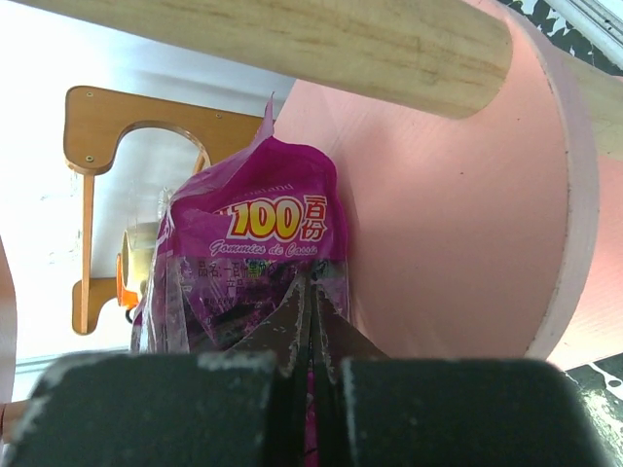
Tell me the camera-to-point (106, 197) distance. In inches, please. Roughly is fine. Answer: about 23 in
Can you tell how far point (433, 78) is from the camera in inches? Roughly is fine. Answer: about 4 in
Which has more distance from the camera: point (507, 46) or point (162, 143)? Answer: point (162, 143)
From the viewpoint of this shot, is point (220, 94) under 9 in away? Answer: no
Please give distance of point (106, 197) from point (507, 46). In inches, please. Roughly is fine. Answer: about 24 in
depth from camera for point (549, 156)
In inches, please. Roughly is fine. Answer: about 4 in
